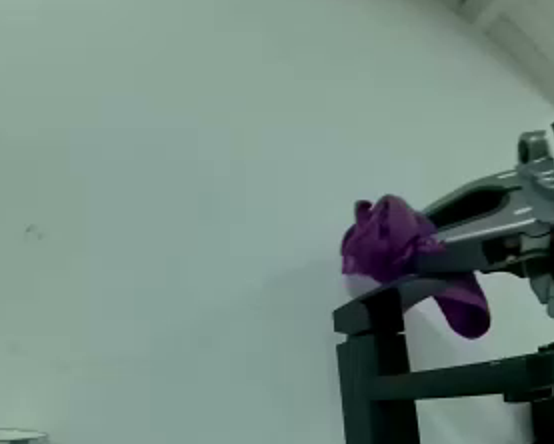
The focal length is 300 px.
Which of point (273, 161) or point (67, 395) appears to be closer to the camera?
point (67, 395)

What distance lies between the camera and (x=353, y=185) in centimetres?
37.5

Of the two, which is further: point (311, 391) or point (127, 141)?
point (127, 141)

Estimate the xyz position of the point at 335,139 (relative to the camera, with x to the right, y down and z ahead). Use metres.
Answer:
(0.076, -0.113, 0.412)

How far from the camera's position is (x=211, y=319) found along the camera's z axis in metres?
0.237

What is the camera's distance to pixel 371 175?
398 mm

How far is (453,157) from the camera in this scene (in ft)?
1.680

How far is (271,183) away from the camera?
335 millimetres

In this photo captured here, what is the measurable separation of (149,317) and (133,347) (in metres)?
0.027

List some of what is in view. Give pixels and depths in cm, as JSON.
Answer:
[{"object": "faucet", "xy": [383, 391], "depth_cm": 16.3}, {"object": "cloth", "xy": [399, 243], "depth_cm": 21.6}]

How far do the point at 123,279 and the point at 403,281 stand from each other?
0.710 feet

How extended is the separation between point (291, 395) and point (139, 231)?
19.4 centimetres

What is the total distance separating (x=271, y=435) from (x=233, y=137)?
309 millimetres

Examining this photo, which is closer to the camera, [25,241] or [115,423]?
[115,423]

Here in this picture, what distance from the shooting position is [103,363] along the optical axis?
19.2cm

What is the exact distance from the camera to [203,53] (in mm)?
432

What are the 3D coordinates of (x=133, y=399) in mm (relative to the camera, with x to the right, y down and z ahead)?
(-110, 123, 184)

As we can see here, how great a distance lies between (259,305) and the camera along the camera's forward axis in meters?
0.256
